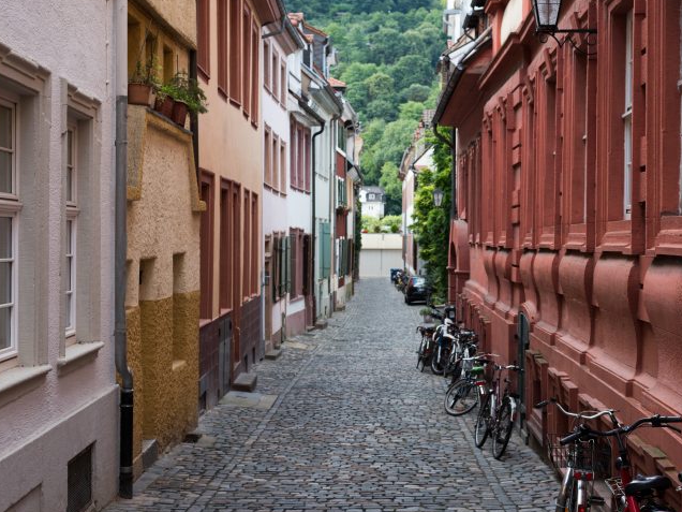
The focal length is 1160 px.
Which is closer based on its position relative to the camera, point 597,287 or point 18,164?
point 18,164

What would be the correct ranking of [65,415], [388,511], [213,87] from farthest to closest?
[213,87], [388,511], [65,415]

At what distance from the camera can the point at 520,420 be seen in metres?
14.9

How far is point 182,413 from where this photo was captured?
13575mm

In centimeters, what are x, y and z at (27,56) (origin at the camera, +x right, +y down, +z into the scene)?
(-203, -129, 752)

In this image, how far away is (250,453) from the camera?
13364 millimetres

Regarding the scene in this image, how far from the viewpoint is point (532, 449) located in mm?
13721

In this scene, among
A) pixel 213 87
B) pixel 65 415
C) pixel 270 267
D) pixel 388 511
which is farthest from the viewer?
pixel 270 267

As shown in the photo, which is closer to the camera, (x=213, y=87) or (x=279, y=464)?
(x=279, y=464)

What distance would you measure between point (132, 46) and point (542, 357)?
5677mm

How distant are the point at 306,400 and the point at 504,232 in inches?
161

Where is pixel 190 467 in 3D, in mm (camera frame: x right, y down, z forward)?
(-1582, 2218, 12227)

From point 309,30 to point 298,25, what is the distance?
19.4 ft

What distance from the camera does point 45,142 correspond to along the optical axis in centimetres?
796

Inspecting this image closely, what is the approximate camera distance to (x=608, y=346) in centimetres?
983

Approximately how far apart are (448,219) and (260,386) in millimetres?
15177

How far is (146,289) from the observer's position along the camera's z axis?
38.9 ft

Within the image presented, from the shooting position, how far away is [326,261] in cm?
4119

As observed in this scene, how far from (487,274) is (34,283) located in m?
12.6

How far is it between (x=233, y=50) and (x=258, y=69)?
13.4 ft

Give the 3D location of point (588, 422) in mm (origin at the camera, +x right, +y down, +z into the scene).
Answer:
(2073, 1394, 9786)

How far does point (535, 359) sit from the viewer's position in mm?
13458

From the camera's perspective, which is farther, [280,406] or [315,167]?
[315,167]
